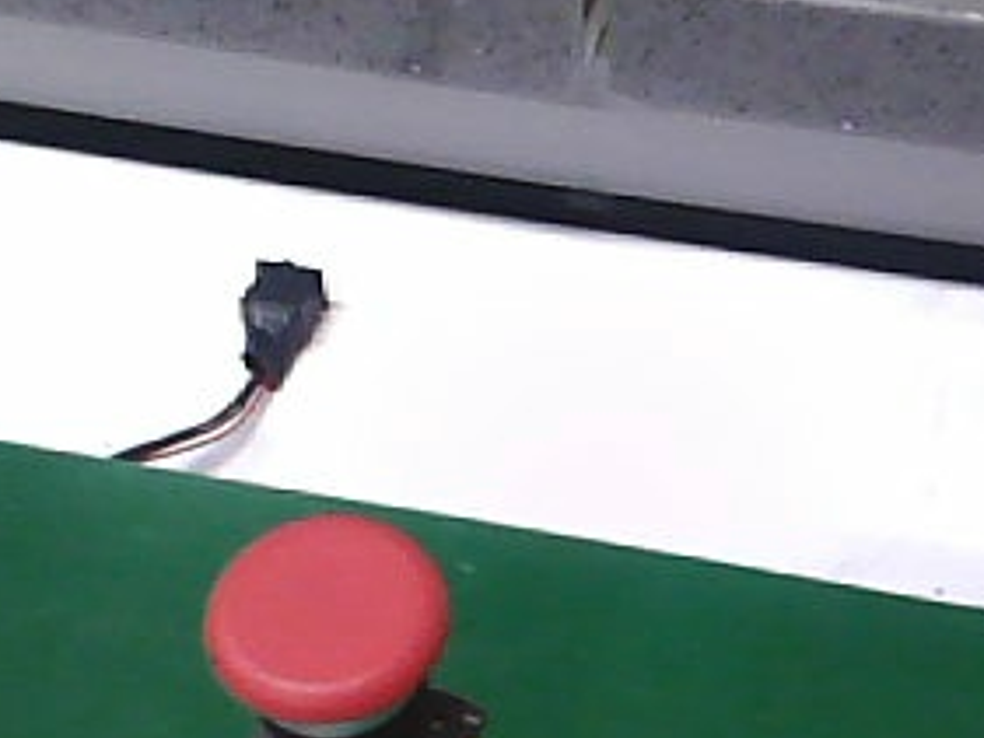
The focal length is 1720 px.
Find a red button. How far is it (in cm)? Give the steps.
Pixel: (330, 617)
Opposite edges: (212, 660), (441, 584)
Span in the image = √((441 - 212)² + (660 - 584)²) = 241 px
True span ≈ 3.5 cm
Depth = focal length · true span / span in the image = 1720 · 3.5 / 241 = 25.0 cm
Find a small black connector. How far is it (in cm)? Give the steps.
Pixel: (285, 309)
Opposite edges: (285, 264), (285, 379)
Span in the image = 379 - 264 = 115 px
True span ≈ 3.5 cm
Depth = focal length · true span / span in the image = 1720 · 3.5 / 115 = 52.3 cm
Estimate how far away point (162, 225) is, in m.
0.537
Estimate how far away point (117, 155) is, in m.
0.560
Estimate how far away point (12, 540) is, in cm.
37.0
